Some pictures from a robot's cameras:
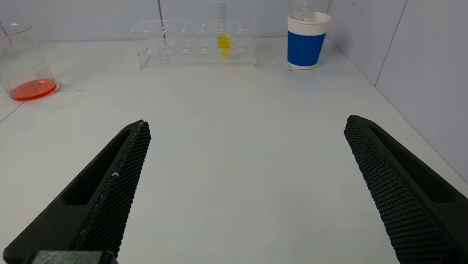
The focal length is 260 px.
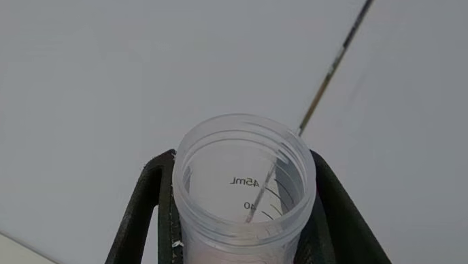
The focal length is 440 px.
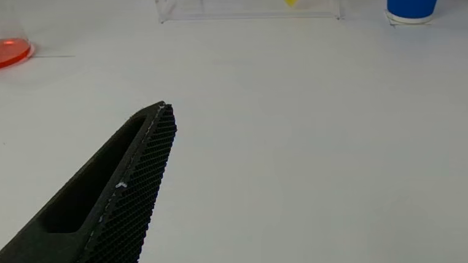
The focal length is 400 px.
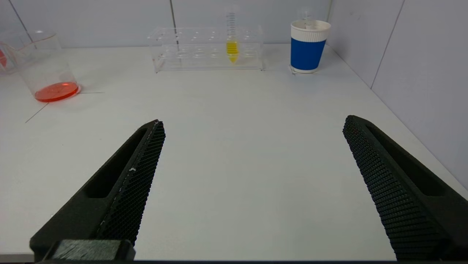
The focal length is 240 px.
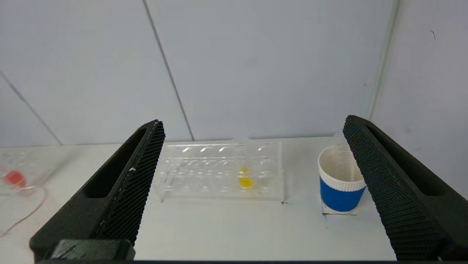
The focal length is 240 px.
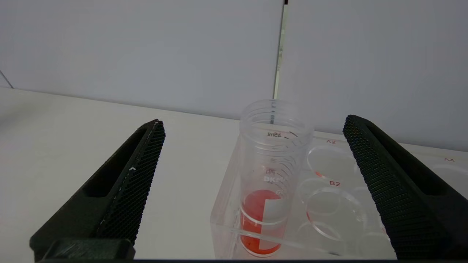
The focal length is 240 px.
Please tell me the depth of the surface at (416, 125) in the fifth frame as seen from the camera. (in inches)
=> Approx. 13.5 inches.
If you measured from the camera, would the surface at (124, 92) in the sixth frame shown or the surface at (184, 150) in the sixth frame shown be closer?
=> The surface at (184, 150) in the sixth frame shown.
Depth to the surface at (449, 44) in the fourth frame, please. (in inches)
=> Approx. 11.2 inches.
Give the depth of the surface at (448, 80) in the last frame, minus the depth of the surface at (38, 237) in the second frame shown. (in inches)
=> -8.3 inches.
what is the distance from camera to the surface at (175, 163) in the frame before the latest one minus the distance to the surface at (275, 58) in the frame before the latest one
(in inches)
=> Approx. 3.7 inches.
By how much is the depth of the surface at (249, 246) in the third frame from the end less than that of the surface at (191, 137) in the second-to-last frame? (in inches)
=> 14.9 inches.
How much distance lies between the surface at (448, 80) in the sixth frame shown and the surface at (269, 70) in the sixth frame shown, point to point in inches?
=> Approx. 6.5 inches.
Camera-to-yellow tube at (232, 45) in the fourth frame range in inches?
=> Approx. 19.6 inches.
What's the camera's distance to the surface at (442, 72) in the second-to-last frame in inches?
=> Approx. 11.3 inches.
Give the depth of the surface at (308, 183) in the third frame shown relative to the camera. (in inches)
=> Approx. 11.3 inches.
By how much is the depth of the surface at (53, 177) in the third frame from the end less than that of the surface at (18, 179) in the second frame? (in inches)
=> 4.7 inches.
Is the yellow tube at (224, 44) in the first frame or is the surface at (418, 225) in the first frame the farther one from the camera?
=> The yellow tube at (224, 44) in the first frame.
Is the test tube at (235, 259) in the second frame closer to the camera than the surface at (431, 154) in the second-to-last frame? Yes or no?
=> Yes.
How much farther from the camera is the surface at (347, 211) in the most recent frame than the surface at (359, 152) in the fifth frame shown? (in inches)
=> 2.8 inches.
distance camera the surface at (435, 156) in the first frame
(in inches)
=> Approx. 12.4 inches.
